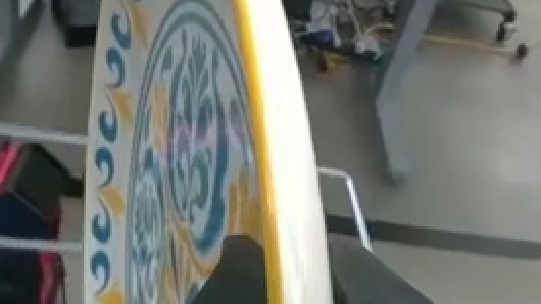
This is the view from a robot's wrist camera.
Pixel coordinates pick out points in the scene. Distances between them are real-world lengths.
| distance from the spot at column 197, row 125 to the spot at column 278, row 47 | 6.1 centimeters |
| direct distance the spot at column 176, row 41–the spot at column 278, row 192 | 8.5 centimeters |
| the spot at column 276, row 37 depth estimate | 8.8 centimeters |
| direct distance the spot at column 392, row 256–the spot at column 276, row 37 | 169.5 centimeters |
